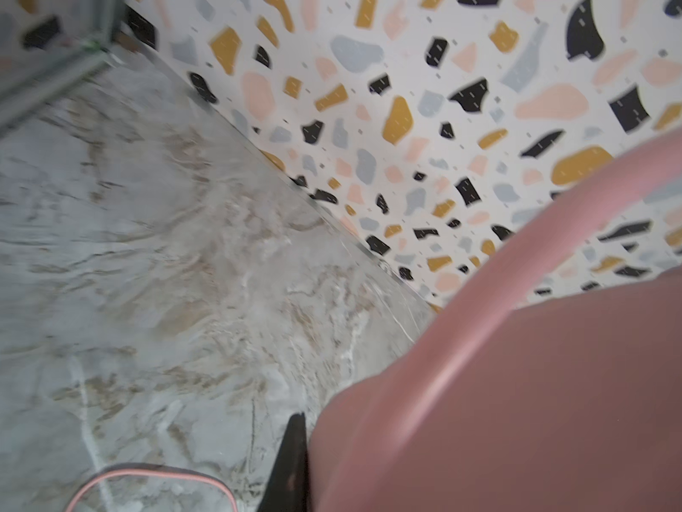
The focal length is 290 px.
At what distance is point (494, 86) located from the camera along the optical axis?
0.371m

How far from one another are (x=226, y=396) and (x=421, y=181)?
1.330ft

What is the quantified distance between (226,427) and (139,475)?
0.273 ft

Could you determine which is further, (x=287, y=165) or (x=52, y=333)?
(x=287, y=165)

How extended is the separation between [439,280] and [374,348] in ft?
0.781

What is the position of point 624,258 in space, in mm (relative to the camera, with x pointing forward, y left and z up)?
(513, -466, -5)

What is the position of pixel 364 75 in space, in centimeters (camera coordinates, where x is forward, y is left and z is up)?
(38.5, -2.8, 21.7)

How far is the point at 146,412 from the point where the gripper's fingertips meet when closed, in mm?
257

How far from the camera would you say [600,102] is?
0.365 m

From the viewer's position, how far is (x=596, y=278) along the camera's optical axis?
1.820ft

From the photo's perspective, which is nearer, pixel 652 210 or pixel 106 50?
pixel 106 50

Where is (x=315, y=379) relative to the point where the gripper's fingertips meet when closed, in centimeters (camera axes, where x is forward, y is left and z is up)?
(30.6, 2.9, -10.8)

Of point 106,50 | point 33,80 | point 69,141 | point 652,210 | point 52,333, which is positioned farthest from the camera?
point 652,210

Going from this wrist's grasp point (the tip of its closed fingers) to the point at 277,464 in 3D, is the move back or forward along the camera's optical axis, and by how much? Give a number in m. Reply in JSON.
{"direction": "back", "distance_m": 0.021}

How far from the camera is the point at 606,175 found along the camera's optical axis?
62mm

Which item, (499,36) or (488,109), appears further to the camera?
(488,109)

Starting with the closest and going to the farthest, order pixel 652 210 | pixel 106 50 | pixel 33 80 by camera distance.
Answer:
1. pixel 33 80
2. pixel 106 50
3. pixel 652 210

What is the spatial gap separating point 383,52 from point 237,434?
0.451 m

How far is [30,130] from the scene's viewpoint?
268 mm

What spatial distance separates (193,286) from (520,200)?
0.489 m

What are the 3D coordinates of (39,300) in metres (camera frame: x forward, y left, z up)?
(0.230, 0.265, -0.036)

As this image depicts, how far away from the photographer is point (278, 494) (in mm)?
61

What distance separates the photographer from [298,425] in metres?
0.086

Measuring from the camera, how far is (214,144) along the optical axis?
412mm

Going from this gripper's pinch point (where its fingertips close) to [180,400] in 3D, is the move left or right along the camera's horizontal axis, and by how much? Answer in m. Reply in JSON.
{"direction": "left", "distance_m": 0.158}

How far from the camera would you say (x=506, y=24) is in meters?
0.329

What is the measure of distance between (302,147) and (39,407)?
0.426 m
